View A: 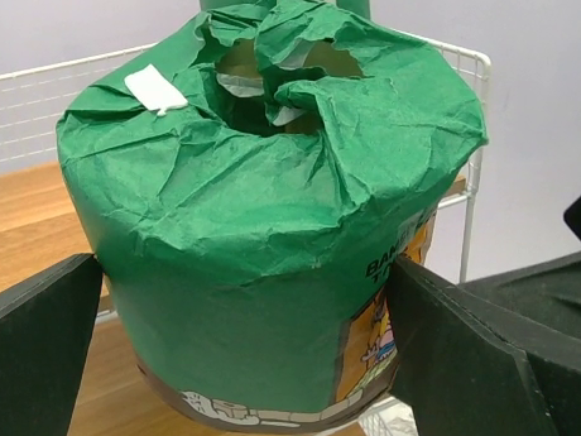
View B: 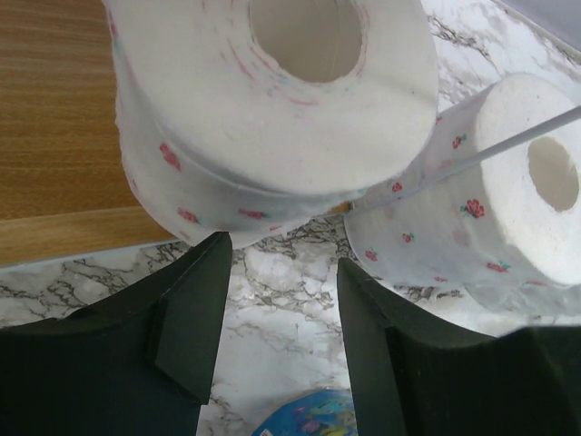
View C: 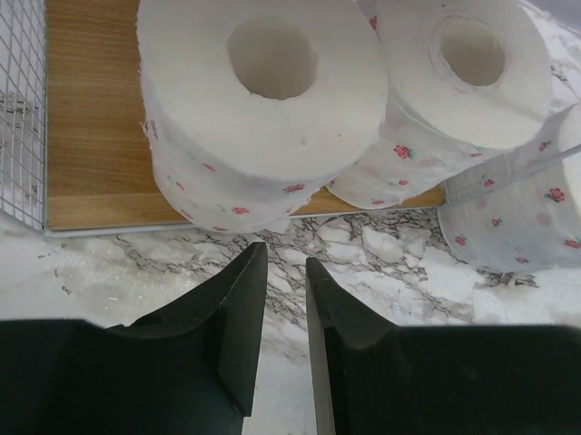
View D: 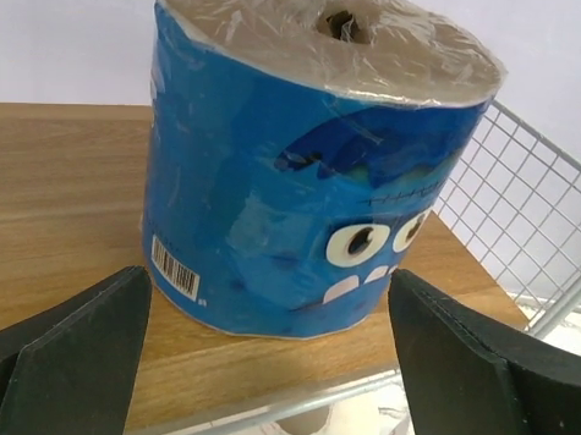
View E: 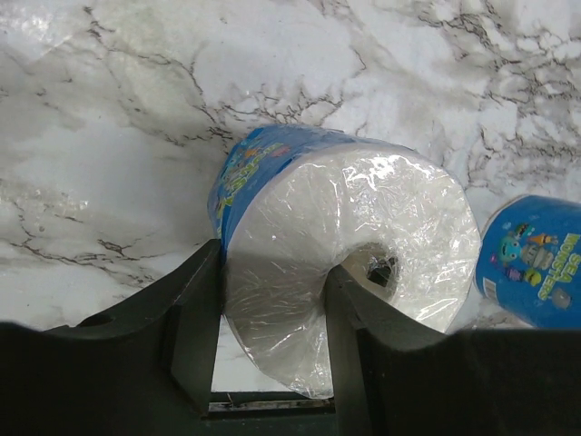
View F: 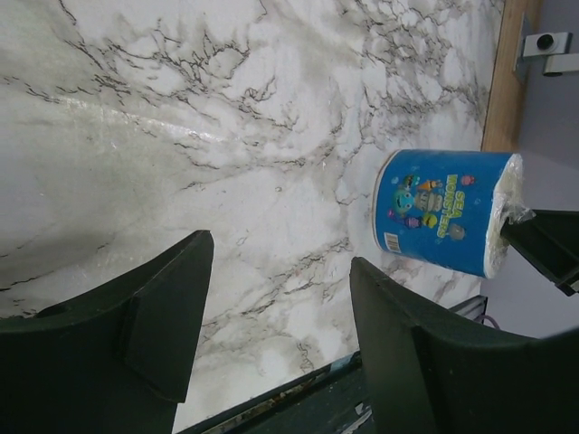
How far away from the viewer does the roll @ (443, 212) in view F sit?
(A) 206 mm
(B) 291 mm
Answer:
(B)
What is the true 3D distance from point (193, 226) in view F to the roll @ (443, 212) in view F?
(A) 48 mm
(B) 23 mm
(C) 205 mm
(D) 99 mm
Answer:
(C)
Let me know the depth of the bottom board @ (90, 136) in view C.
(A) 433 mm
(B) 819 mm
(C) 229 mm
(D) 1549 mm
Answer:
(C)
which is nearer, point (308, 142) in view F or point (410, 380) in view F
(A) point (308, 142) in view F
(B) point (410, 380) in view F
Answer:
(B)
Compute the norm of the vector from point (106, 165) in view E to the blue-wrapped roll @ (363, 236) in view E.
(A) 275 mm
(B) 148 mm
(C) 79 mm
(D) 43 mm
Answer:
(B)
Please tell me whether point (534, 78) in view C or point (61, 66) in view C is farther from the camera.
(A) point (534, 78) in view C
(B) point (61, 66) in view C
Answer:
(B)
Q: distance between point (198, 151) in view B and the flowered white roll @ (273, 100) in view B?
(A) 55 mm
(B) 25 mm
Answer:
(B)
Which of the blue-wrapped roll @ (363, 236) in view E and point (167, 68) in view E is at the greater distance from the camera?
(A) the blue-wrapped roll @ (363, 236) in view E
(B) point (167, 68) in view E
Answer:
(B)
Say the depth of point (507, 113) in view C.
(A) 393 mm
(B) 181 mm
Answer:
(B)
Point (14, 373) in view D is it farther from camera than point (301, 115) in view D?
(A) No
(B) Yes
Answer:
(A)
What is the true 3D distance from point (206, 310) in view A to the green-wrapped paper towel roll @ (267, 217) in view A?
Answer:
26 mm
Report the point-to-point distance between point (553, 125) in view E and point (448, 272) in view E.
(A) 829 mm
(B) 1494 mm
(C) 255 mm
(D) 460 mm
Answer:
(C)
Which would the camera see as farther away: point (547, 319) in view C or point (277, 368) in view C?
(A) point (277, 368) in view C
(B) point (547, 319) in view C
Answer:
(B)
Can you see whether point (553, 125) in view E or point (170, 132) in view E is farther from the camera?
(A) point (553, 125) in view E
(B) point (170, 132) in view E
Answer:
(A)
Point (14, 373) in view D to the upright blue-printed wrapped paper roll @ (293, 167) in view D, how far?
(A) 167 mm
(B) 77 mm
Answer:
(B)
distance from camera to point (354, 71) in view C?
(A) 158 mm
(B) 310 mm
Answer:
(A)
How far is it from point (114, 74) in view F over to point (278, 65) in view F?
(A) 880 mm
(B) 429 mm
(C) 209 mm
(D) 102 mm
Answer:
(D)
